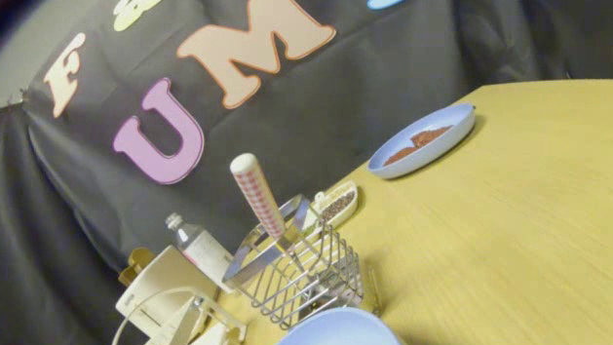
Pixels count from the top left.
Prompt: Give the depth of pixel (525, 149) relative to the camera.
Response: About 28.8 cm

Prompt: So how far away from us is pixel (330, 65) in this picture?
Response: About 82.9 cm

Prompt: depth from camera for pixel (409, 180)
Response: About 43.2 cm

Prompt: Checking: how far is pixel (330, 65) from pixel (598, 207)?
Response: About 78.1 cm

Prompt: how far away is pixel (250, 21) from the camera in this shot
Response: About 84.0 cm

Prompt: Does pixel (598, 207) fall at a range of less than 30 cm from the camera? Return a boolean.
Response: True

